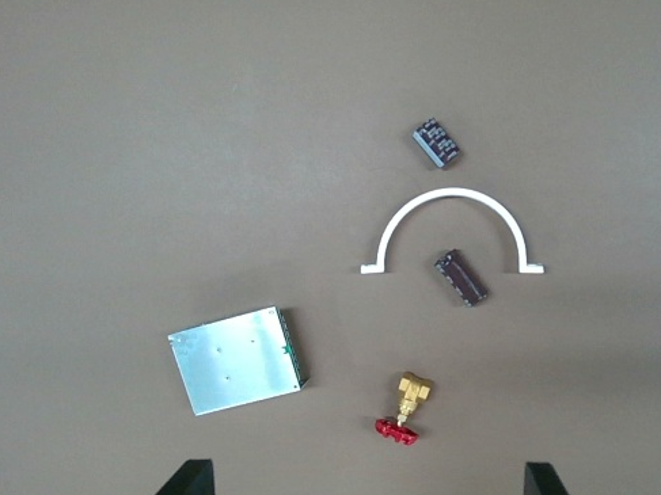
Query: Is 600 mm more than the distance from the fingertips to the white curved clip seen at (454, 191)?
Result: yep
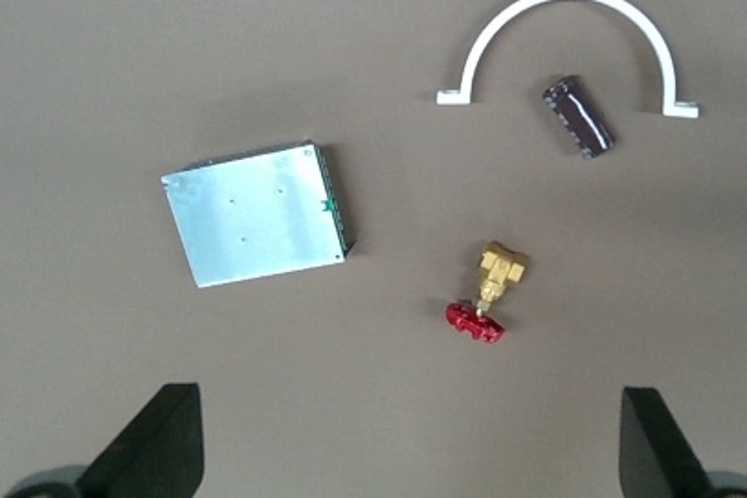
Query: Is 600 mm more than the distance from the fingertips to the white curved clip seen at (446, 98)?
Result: yep
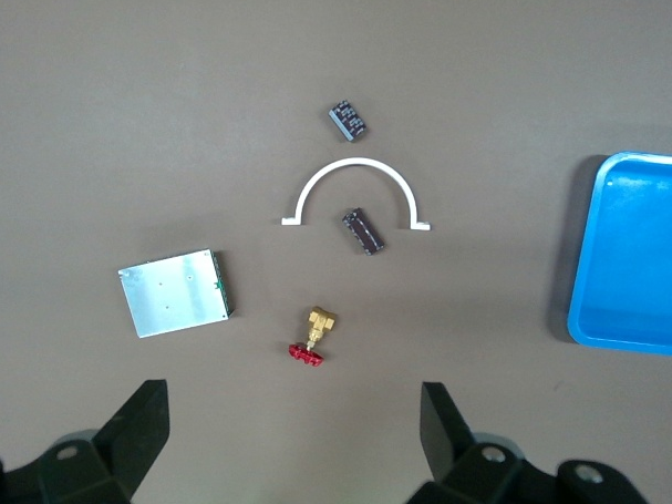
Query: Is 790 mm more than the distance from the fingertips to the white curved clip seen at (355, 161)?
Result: yep
